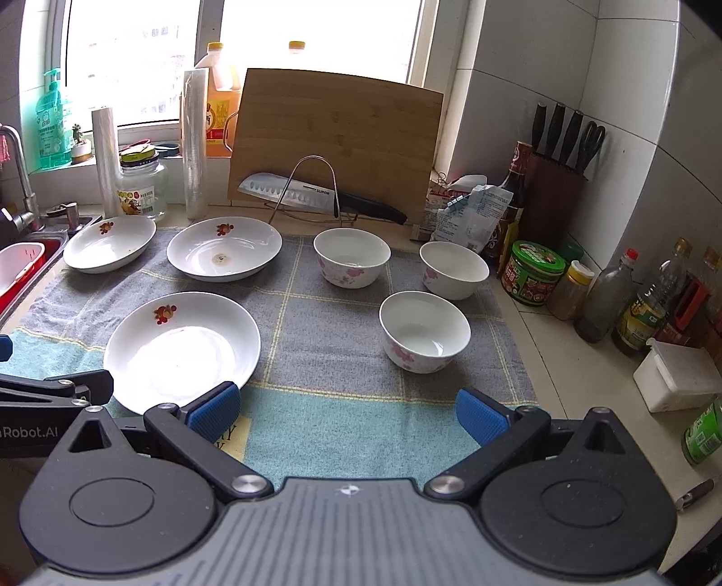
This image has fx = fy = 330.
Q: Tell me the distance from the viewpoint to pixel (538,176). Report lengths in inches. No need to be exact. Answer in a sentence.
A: The depth is 20 in.
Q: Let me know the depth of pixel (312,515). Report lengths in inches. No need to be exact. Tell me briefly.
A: Depth: 2 in.
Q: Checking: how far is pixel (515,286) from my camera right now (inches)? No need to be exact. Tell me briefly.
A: Around 20 in.
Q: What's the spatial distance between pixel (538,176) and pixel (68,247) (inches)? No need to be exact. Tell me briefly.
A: Close to 33 in.
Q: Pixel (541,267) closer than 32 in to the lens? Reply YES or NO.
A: YES.
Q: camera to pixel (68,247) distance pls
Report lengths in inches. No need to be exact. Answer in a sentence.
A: That's 17 in.
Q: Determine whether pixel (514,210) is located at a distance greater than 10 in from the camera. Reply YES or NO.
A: YES.
